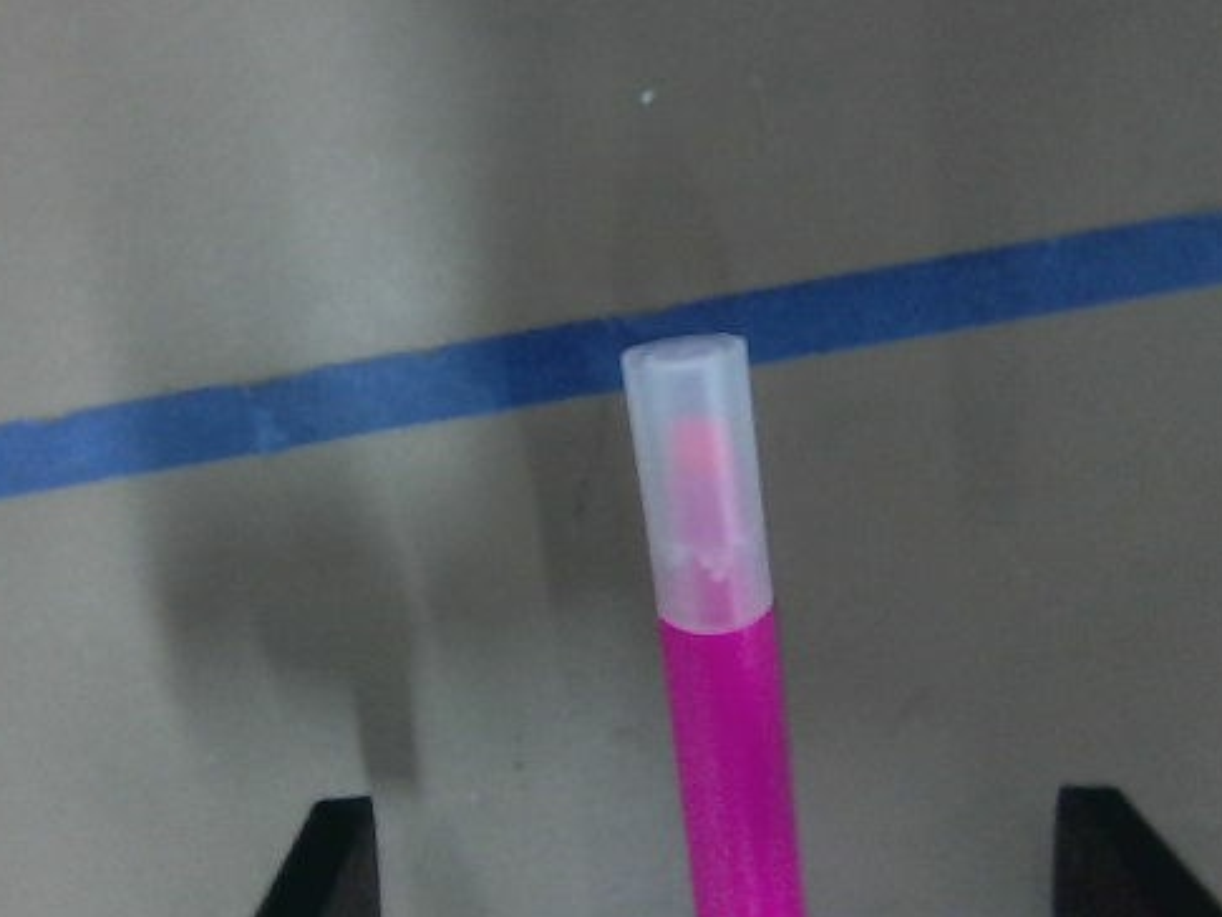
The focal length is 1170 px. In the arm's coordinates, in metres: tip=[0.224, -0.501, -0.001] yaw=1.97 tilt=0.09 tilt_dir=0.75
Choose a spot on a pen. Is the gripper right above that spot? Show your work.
Pen: pixel (689, 386)
Spot straight below the gripper: (706, 807)
Offset right in the picture ≈ -0.003 m
Offset up in the picture ≈ 0.061 m
Picture right, in the arm's axes = (cos(yaw), sin(yaw)) = (cos(1.97), sin(1.97)) = (-0.389, 0.921)
Picture up, in the arm's axes = (-sin(yaw), cos(yaw)) = (-0.921, -0.389)
Move = offset right × picture right + offset up × picture up = -0.003 × (-0.389, 0.921) + 0.061 × (-0.921, -0.389) = (-0.055, -0.026) m
Goal = tip + move = (0.224, -0.501) + (-0.055, -0.026) = (0.169, -0.527) m
Length of the move = √((-0.055)² + (-0.026)²) = 0.061 m
Lined up (within 0.02 m)? 0.061 ≥ 0.02, so no
